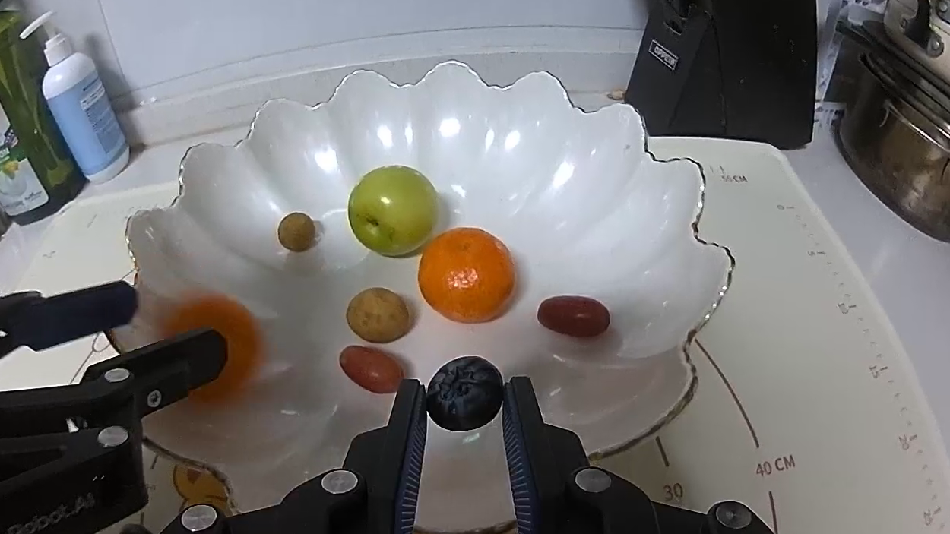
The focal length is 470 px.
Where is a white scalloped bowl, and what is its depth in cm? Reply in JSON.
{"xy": [593, 217], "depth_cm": 25.2}
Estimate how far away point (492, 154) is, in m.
0.287
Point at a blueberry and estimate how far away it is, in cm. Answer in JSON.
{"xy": [466, 389], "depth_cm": 11.9}
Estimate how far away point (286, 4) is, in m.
0.343
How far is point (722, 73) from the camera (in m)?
0.288
